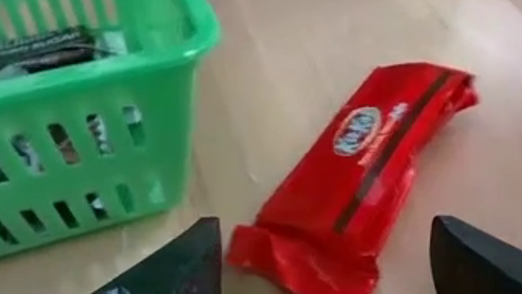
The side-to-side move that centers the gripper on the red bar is 6 millimetres right.
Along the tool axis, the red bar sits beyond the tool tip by 18 millimetres.
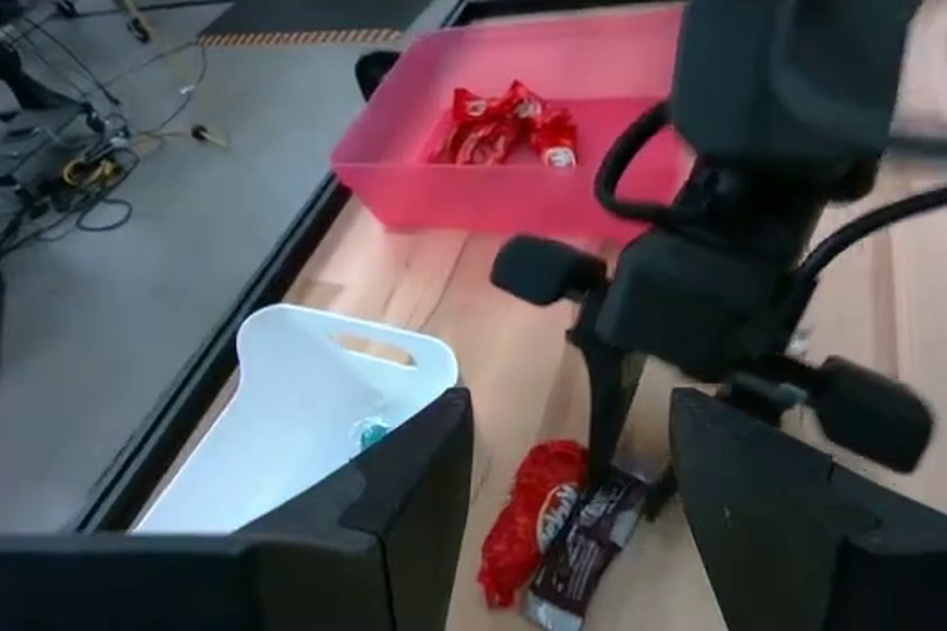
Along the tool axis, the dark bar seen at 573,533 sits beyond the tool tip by 124 millimetres.
